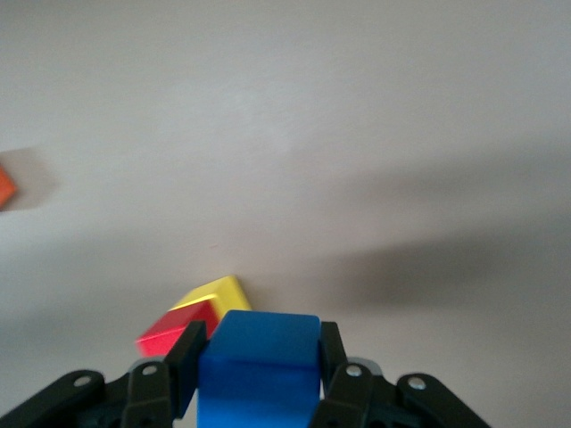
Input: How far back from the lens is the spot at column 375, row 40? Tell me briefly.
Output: Estimated at 28.4 cm.
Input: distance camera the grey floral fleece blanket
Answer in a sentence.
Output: I can't see the grey floral fleece blanket here.
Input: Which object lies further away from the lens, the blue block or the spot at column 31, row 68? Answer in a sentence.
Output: I think the spot at column 31, row 68.
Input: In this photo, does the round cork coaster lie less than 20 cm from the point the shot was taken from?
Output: I don't see the round cork coaster anywhere in the frame.
